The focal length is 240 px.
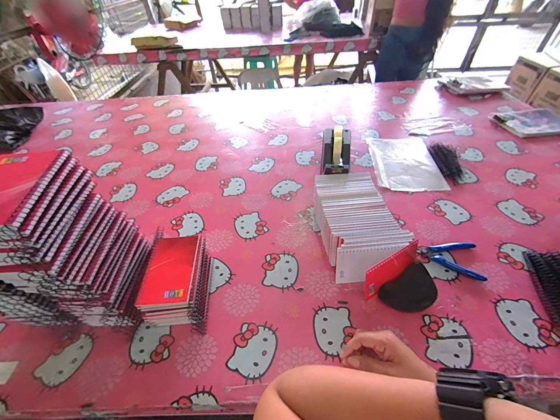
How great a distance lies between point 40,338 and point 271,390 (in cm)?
45.9

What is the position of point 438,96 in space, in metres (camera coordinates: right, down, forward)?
(0.689, -0.494, 1.063)

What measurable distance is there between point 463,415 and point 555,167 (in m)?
0.876

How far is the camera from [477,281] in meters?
0.463

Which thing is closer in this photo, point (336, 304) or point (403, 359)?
point (403, 359)

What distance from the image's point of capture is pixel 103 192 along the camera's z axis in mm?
701

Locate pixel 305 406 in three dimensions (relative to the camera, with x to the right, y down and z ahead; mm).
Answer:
(23, 177, 219)

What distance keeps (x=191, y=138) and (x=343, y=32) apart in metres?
1.696

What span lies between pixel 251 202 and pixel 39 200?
1.378 ft

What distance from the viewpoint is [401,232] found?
18.18 inches

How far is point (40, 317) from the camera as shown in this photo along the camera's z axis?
0.396 meters

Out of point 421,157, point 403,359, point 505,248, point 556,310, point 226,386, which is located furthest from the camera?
point 421,157

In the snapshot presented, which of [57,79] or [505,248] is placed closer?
[505,248]

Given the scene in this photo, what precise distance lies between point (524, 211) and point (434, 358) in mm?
443

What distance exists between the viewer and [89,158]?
83.5 cm

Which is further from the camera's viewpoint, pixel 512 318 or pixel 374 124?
pixel 374 124

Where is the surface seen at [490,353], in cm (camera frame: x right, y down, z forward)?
(33.3, 22.8, 38.6)

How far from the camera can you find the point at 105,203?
1.261 ft

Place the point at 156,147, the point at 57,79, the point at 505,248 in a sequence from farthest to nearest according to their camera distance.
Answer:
the point at 57,79 → the point at 156,147 → the point at 505,248

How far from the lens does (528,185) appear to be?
24.98 inches

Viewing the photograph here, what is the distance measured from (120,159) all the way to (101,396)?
69.4 cm

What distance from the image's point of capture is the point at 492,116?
890mm

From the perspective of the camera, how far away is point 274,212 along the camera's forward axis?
0.617 metres
